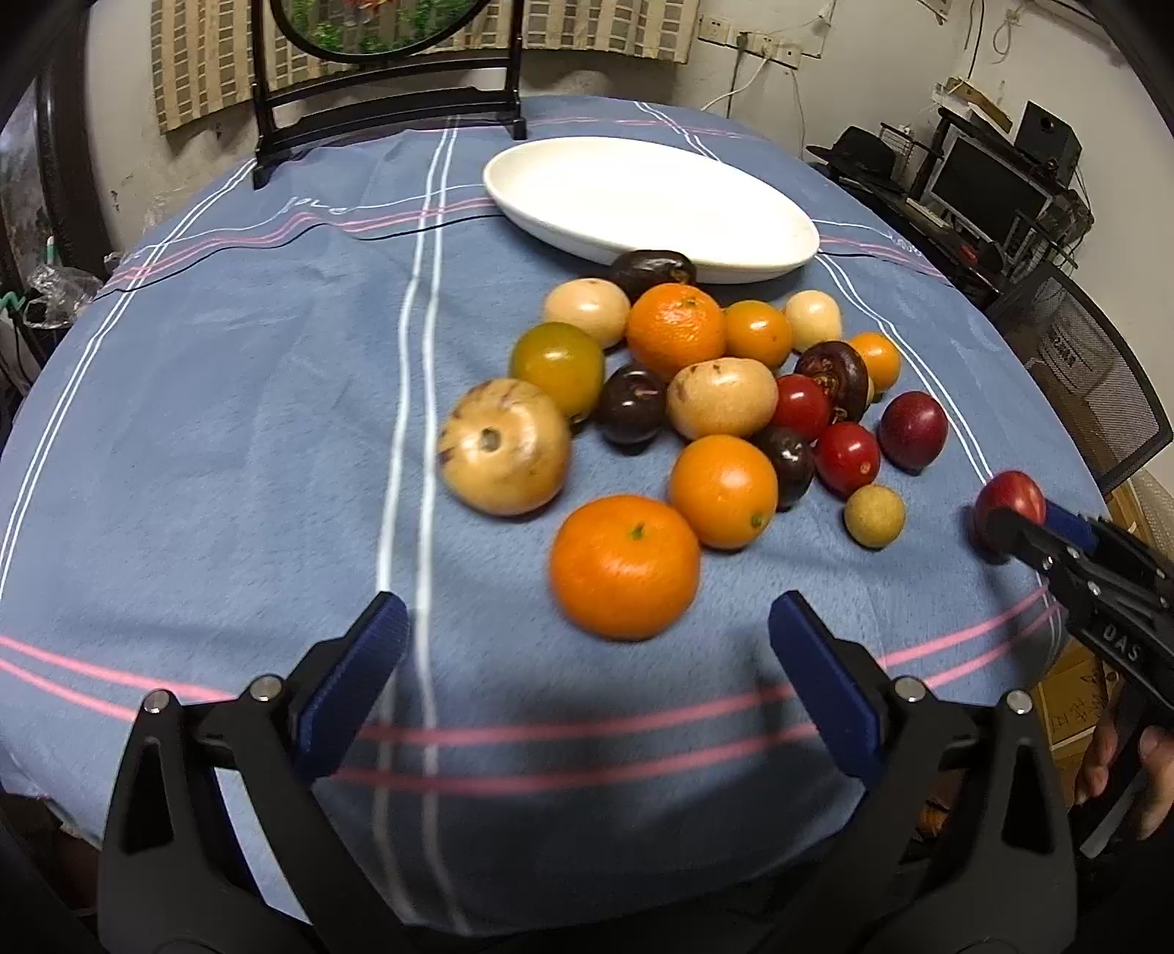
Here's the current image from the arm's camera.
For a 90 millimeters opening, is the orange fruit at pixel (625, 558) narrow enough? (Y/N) Y
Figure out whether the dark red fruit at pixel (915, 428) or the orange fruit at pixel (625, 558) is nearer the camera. the orange fruit
